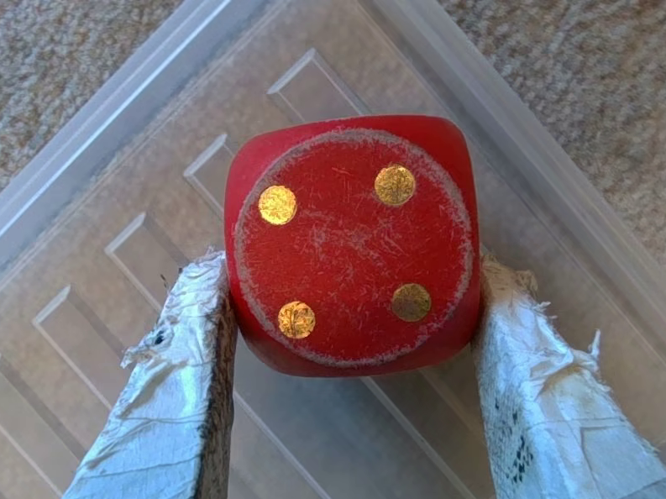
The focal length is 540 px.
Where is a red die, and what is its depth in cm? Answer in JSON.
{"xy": [350, 243], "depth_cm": 11.1}
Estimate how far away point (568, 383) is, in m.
0.10
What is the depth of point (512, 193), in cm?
15.1
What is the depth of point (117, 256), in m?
0.16
